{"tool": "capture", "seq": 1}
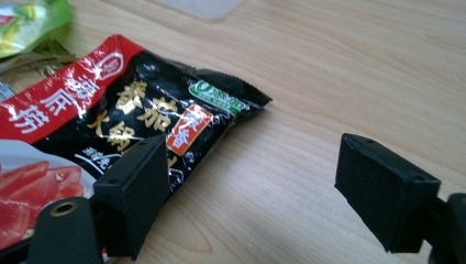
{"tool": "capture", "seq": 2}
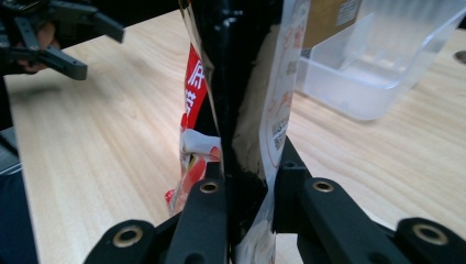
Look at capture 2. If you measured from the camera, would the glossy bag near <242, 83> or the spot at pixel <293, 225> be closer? glossy bag near <242, 83>
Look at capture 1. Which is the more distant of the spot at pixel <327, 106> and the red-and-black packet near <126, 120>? spot at pixel <327, 106>
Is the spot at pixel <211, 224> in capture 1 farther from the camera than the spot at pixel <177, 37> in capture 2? nope
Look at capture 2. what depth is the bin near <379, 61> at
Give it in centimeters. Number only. 32.4
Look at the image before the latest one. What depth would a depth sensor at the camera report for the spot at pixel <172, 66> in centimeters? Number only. 12.6
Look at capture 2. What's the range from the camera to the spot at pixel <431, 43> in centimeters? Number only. 19.9
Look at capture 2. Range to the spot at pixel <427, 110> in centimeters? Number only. 25.7
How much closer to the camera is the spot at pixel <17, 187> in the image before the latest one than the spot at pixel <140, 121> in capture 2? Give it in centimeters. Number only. 19.8
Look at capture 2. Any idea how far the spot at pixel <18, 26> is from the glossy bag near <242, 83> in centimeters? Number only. 32.2
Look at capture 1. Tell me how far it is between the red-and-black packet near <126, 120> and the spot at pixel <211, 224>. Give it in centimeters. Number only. 7.8
